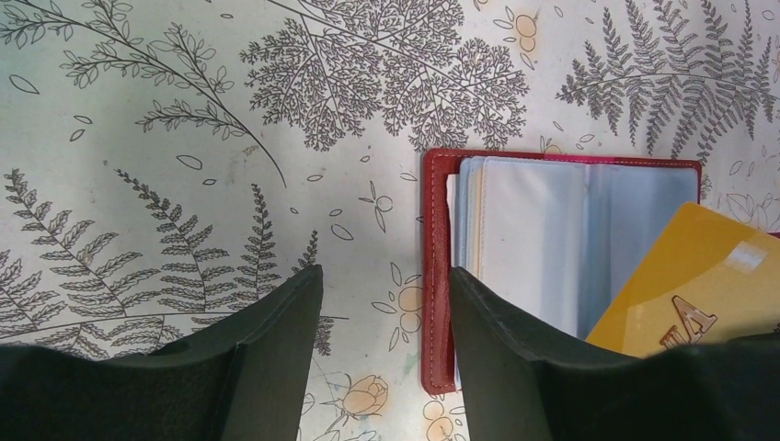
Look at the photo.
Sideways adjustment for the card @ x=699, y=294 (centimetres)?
Right: 12.0 centimetres

